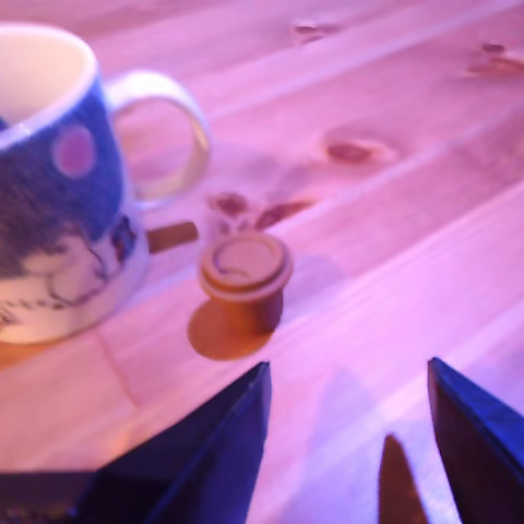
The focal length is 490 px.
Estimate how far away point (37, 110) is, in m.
0.18
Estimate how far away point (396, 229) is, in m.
0.21
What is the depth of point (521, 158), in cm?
24.4
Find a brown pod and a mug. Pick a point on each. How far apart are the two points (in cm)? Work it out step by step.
Brown pod: at (245, 286), depth: about 15.2 cm
Mug: at (40, 187), depth: about 13.4 cm
Offset across the image: about 5.9 cm
Depth offset = 15.2 - 13.4 = 1.8 cm
Total distance = sqrt(offset across the image^2 + depth offset^2) = sqrt(5.9^2 + 1.8^2) = 6.2 cm
